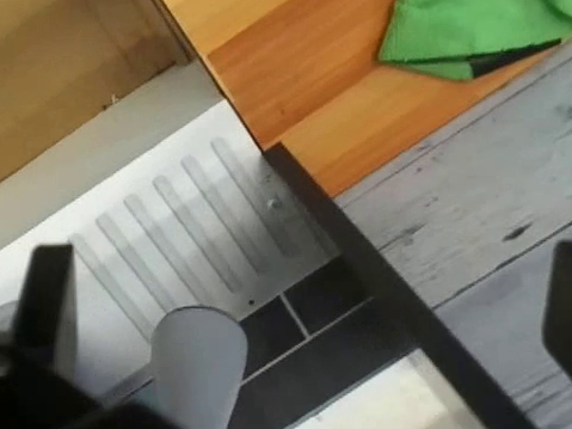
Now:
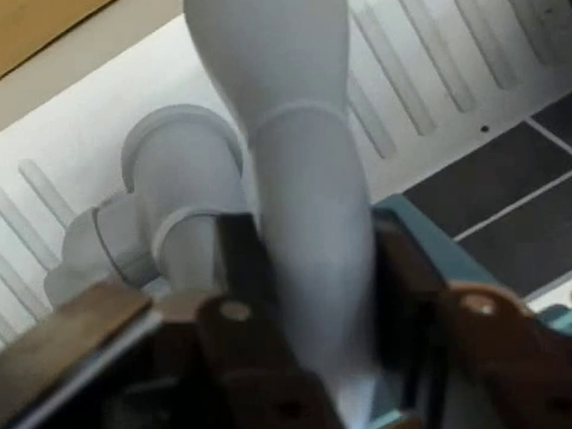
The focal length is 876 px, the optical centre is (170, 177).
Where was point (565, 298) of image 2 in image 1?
out of view
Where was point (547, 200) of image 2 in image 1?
[281, 367]
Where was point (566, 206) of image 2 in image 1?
[291, 373]
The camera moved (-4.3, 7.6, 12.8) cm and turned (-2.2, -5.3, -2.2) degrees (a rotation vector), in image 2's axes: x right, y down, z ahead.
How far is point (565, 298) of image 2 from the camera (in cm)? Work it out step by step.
In image 1: out of view, so can't triangulate
Depth by eye ≈ 28.7 cm
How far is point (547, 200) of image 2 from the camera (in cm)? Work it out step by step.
In image 1: (281, 367)
Lens distortion: small
With the camera's turn undone = (281, 367) rotated by (2.2, 5.3, 2.2) degrees = (356, 340)
Disparity in x = 356 - 547 = -191 px
Pixels from centre = 356 - 170 = 186 px
Depth = (focal length * move right - pixels from centre * move ahead) / disparity = (876 * (-4.3) - 186 * 12.8) / (-191) = (-3766.8 - 2380.8) / (-191) = -6147.6 / (-191) = 32.2 cm
